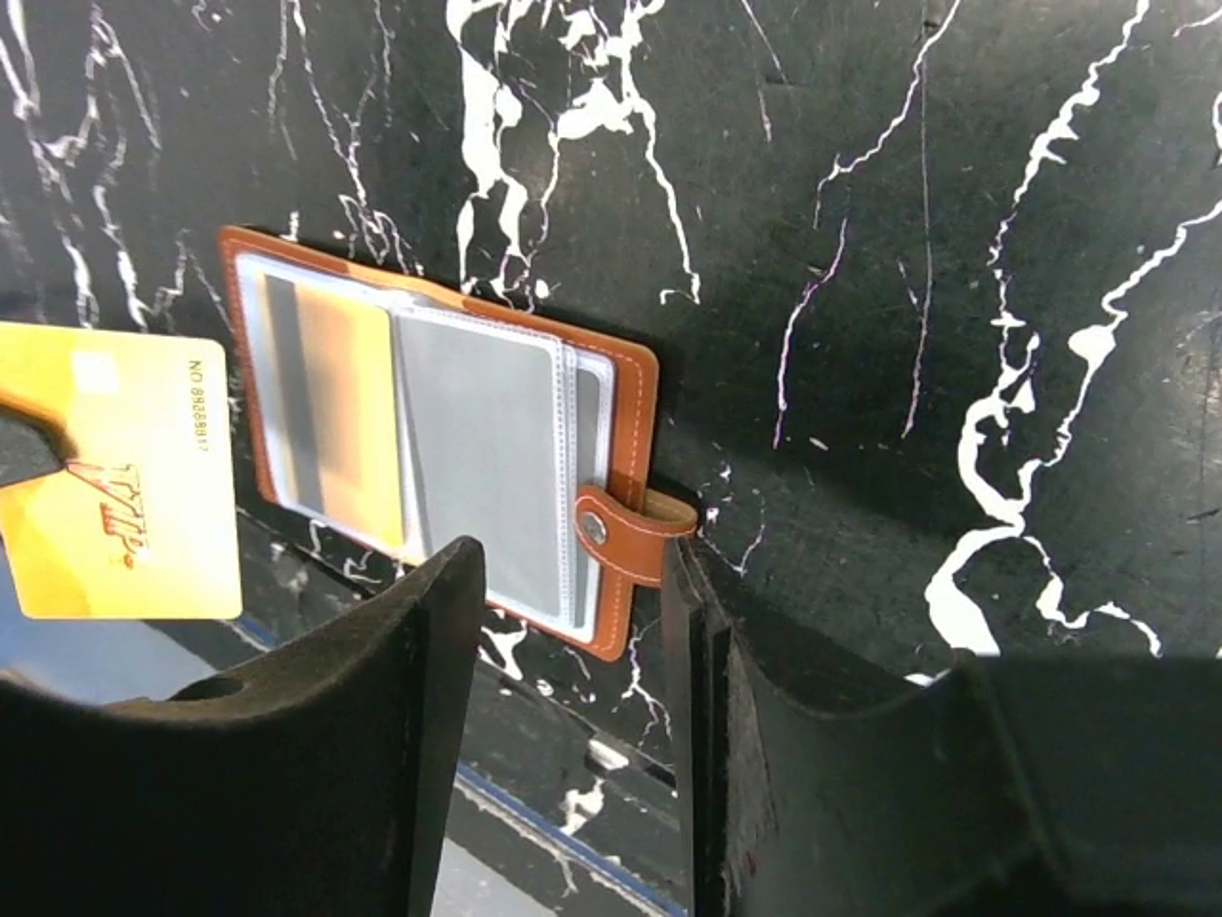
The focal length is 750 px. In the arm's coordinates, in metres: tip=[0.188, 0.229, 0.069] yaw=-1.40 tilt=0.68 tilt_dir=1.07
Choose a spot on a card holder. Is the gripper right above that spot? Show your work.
Card holder: pixel (617, 524)
Where the gripper would land: (690, 448)
Error right in the picture ≈ -0.012 m
Error up in the picture ≈ -0.019 m
Picture right, in the arm's axes = (cos(yaw), sin(yaw)) = (cos(-1.40), sin(-1.40)) = (0.170, -0.985)
Picture up, in the arm's axes = (-sin(yaw), cos(yaw)) = (0.985, 0.170)
Move = error right × picture right + error up × picture up = -0.012 × (0.170, -0.985) + (-0.019) × (0.985, 0.170) = (-0.021, 0.009) m
New position = tip + move = (0.188, 0.229) + (-0.021, 0.009) = (0.167, 0.238) m
Distance to move = √((-0.021)² + 0.009²) = 0.023 m
Lined up (within 0.02 m)? 0.023 ≥ 0.02, so no
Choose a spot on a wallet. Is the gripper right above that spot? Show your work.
Wallet: pixel (426, 415)
Where the gripper would land: (690, 448)
Error right in the picture ≈ -0.077 m
Error up in the picture ≈ -0.004 m
Picture right, in the arm's axes = (cos(yaw), sin(yaw)) = (cos(-1.40), sin(-1.40)) = (0.170, -0.985)
Picture up, in the arm's axes = (-sin(yaw), cos(yaw)) = (0.985, 0.170)
Move = error right × picture right + error up × picture up = -0.077 × (0.170, -0.985) + (-0.004) × (0.985, 0.170) = (-0.017, 0.075) m
New position = tip + move = (0.188, 0.229) + (-0.017, 0.075) = (0.171, 0.304) m
Distance to move = √((-0.017)² + 0.075²) = 0.077 m
Lined up (within 0.02 m)? 0.077 ≥ 0.02, so no
